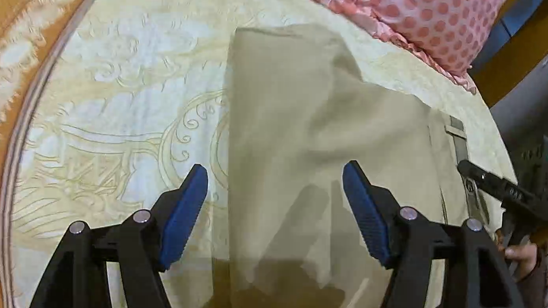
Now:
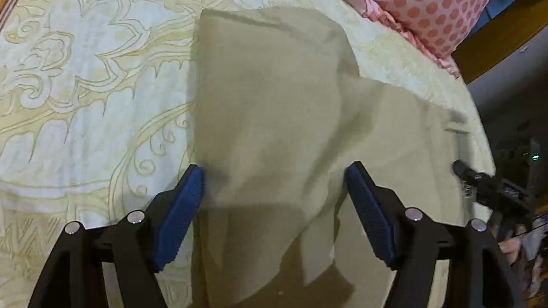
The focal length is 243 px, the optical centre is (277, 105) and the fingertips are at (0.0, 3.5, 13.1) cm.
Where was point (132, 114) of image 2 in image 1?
[183, 92]
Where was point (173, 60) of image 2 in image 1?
[215, 60]
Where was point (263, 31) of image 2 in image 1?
[281, 40]
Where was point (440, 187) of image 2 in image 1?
[442, 187]
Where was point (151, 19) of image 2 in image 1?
[198, 32]
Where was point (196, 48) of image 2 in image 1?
[232, 53]
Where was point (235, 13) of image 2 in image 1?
[261, 29]
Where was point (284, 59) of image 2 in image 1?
[296, 64]
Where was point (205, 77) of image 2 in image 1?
[238, 73]
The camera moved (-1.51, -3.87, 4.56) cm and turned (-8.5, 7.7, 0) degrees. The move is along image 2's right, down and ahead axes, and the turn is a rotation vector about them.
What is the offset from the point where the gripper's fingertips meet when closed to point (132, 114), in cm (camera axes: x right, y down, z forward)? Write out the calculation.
In image 1: (183, 92)
Lens distortion: large, but it has little effect on this depth
Corrected for the turn = (183, 92) rotated by (8.5, -7.7, 0) degrees = (141, 53)
Disparity in y = 53 − 114 = -61 px
Pixels from centre = 53 − 105 = -52 px
Depth = (focal length × move down − pixels from centre × move ahead) ÷ disparity = (243 × (-3.87) − (-52) × 4.56) ÷ (-61) = (-940.41 − (-237.12)) ÷ (-61) = -703.29 ÷ (-61) = 11.5 cm
Right of the camera ≈ -7.8 cm
Down from the camera ≈ 0.5 cm
From the fingertips = (right, down, depth) − fingertips = (-7.8, 0.5, 11.5) − (0.0, 3.5, 13.1) = (-7.8, -3.0, -1.6) cm
Would the fingertips close on that exact spot? no
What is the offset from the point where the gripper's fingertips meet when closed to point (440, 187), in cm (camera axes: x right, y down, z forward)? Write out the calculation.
In image 1: (442, 187)
Lens distortion: large, but it has little effect on this depth
Corrected for the turn = (442, 187) rotated by (8.5, -7.7, 0) degrees = (393, 144)
Disparity in x = 393 − 440 = -47 px
Pixels from centre = 393 − 277 = 116 px
Depth = (focal length × move right − pixels from centre × move ahead) ÷ disparity = (243 × (-1.51) − 116 × 4.56) ÷ (-47) = (-366.93 − 528.96) ÷ (-47) = -895.89 ÷ (-47) = 19.1 cm
Right of the camera ≈ 16.2 cm
Down from the camera ≈ 8.1 cm
From the fingertips = (right, down, depth) − fingertips = (16.2, 8.1, 19.1) − (0.0, 3.5, 13.1) = (16.2, 4.6, 6.0) cm
Would the fingertips close on that exact spot? no
